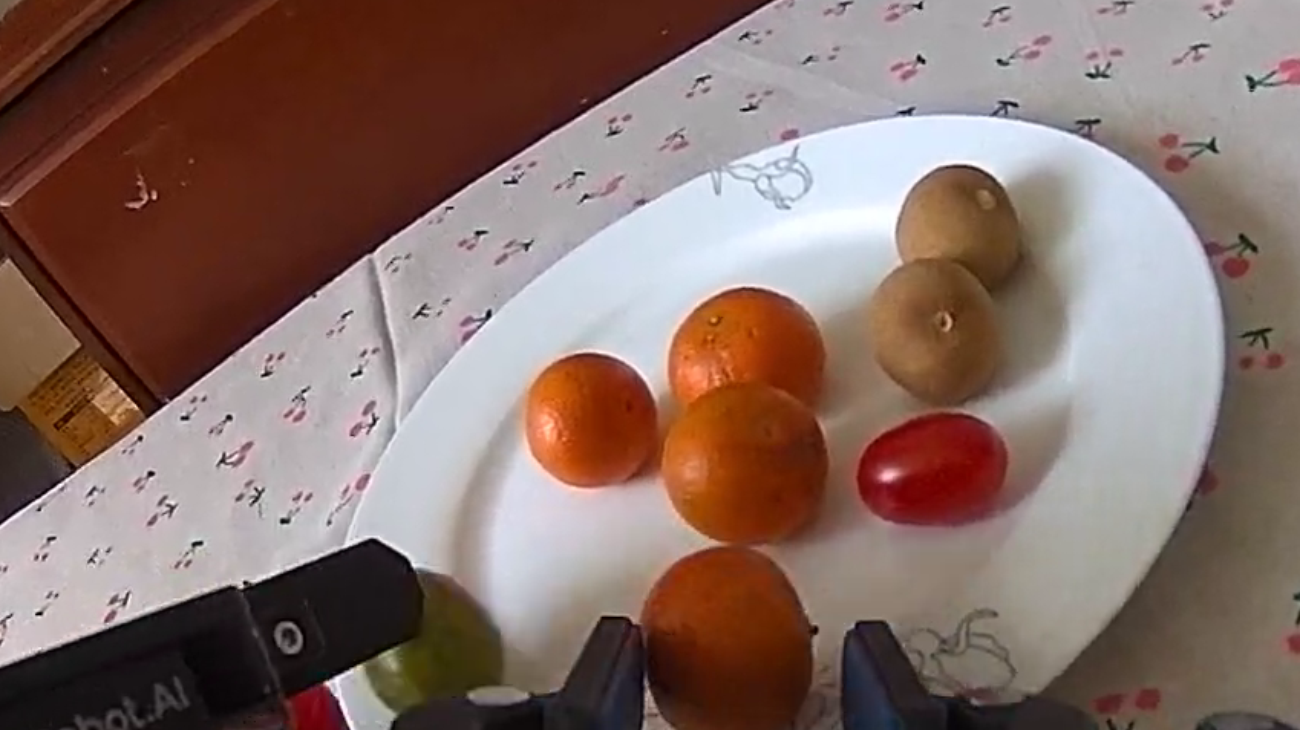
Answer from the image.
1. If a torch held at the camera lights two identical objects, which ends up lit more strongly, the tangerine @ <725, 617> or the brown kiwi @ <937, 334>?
the tangerine
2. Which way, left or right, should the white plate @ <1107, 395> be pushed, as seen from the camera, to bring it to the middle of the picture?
left
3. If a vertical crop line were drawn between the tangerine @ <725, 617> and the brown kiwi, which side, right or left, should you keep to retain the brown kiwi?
right
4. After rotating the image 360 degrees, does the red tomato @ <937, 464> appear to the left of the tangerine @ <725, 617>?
no
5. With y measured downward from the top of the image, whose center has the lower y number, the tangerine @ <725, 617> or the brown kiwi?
the brown kiwi
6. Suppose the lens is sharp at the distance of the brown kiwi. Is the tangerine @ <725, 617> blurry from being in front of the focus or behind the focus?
in front of the focus
